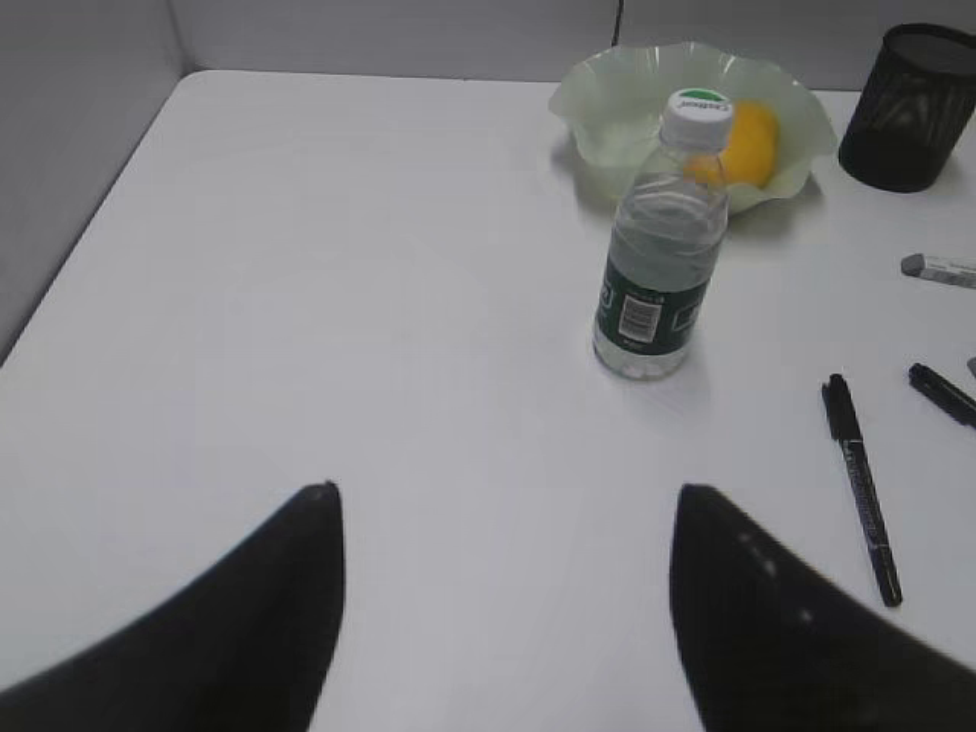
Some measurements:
Question: Bucketing x into two bins where bin 0 is the left half, which does the bottle seen at (673, 214) fall in, column 0 or column 1?
A: column 1
B: column 0
Answer: A

Question: In photo terms, if a rope tied to the bottle seen at (673, 214) is pulled rightwards, does the bottle seen at (673, 214) move away from the centre or toward the centre?
A: toward the centre
B: away from the centre
Answer: B

